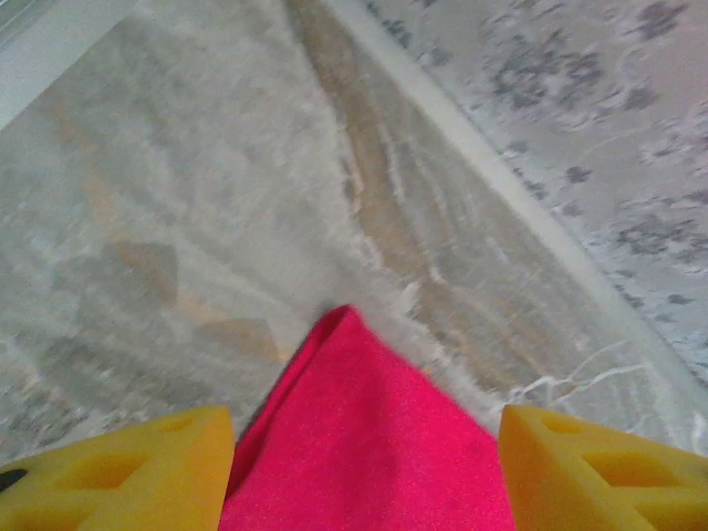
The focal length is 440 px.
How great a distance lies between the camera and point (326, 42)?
17.3cm

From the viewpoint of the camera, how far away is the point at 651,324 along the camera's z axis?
0.933 ft

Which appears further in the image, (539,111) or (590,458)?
(539,111)

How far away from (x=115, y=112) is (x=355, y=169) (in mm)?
87

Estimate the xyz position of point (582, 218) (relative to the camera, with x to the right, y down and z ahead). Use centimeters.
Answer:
(12.7, -2.7, 24.6)

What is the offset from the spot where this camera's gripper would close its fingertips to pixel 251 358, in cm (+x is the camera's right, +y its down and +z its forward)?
(-4.0, -0.1, 6.4)

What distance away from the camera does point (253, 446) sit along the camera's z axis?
155 mm

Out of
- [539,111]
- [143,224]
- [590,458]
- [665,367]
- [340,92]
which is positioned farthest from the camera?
[665,367]

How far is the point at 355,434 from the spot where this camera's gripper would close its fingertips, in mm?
88

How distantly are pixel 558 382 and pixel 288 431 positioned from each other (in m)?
0.152

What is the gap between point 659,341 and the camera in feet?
0.940

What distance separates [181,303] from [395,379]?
0.298 ft

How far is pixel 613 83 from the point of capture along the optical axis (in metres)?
0.170

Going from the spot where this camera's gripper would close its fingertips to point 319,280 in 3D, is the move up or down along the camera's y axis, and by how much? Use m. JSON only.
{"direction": "up", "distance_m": 0.029}

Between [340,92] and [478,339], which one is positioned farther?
[478,339]

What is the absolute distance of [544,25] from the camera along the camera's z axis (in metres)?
0.165

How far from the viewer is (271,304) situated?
0.161 metres

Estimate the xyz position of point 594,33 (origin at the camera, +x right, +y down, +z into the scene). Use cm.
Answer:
(8.6, -8.5, 15.7)

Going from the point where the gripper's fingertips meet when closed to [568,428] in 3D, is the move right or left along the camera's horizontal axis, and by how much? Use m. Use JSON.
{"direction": "right", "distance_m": 0.036}

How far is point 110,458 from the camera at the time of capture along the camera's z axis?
0.236ft

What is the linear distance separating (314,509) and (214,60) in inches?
6.68

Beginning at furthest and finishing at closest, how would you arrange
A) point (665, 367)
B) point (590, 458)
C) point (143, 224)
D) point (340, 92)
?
point (665, 367)
point (340, 92)
point (143, 224)
point (590, 458)

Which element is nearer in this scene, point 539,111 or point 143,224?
point 143,224

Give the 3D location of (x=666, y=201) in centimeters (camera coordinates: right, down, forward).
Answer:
(14.6, -3.1, 20.4)

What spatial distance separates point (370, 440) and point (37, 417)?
115mm

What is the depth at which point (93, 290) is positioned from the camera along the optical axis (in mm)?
135

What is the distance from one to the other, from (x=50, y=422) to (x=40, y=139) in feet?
0.278
